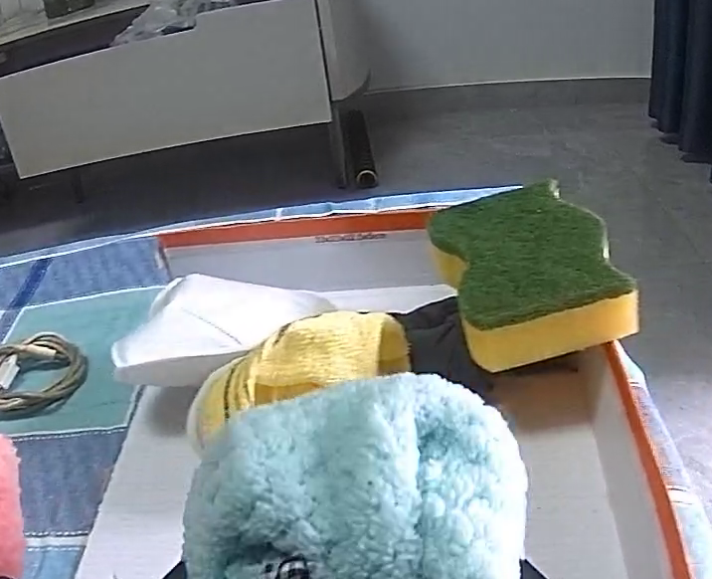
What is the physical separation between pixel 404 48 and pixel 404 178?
37.9 centimetres

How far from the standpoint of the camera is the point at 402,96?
169.2 centimetres

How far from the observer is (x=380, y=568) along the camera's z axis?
0.324 ft

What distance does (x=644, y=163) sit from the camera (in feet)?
4.679

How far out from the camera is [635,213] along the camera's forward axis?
4.113ft

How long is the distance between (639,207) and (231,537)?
129.2cm

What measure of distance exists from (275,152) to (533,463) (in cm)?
137.2

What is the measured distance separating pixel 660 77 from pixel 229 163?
3.111 feet

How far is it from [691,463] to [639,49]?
1174 mm

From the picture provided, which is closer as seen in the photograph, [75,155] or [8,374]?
[8,374]

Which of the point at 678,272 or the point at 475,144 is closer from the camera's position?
the point at 678,272

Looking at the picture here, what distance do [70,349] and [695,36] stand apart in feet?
4.263

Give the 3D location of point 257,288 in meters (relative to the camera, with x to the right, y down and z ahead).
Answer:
(-0.048, -0.001, 0.361)

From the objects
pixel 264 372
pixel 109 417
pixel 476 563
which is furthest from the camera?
pixel 109 417

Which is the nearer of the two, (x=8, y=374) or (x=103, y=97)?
(x=8, y=374)

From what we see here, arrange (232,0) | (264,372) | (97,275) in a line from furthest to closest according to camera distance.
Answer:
(232,0) > (97,275) > (264,372)

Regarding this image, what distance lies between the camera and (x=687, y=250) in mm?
1133

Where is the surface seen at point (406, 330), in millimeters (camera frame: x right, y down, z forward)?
(23, 19, 338)

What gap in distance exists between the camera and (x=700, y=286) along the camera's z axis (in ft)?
3.434

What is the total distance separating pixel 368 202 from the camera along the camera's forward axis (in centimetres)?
52.2

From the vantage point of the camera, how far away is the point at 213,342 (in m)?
0.316

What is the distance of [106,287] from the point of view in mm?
475

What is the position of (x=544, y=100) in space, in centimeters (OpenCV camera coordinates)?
(44.1, -45.3, 168.3)
